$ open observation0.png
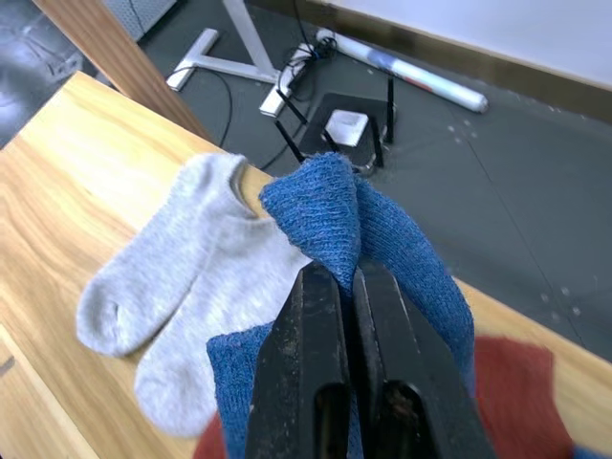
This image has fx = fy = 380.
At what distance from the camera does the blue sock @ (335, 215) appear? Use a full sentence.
The camera sees the blue sock @ (335, 215) at a depth of 95 millimetres.
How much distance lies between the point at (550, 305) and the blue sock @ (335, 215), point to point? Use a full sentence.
A string stretched from the point at (550, 305) to the blue sock @ (335, 215) would measure 895 millimetres.
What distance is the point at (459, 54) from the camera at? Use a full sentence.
The point at (459, 54) appears at a camera distance of 1027 millimetres.
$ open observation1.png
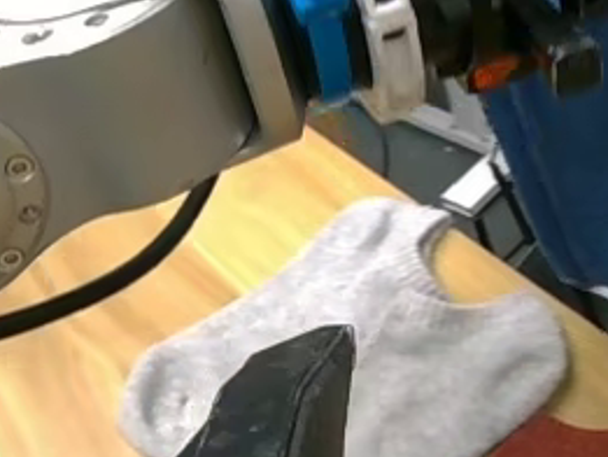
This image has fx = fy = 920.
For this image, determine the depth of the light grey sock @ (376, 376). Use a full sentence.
The estimated depth of the light grey sock @ (376, 376) from the camera is 416 millimetres.
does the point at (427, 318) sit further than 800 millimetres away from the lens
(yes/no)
No
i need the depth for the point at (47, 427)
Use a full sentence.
The picture puts the point at (47, 427) at a depth of 456 millimetres.
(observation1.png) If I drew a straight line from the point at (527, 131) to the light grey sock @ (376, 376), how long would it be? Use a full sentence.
The segment joining the point at (527, 131) and the light grey sock @ (376, 376) has a length of 142 millimetres.
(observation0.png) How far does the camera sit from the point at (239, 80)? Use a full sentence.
From the lens, the point at (239, 80) is about 1315 millimetres away.
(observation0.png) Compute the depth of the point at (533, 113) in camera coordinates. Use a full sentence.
Measured from the camera, the point at (533, 113) is 973 millimetres away.
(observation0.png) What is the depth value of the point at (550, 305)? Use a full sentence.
Along the camera's viewing axis, the point at (550, 305) is 800 millimetres out.
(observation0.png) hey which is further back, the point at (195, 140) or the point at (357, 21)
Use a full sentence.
Comparing the point at (357, 21) and the point at (195, 140), the more distant object is the point at (357, 21).
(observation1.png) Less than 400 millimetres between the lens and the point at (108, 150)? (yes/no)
Yes
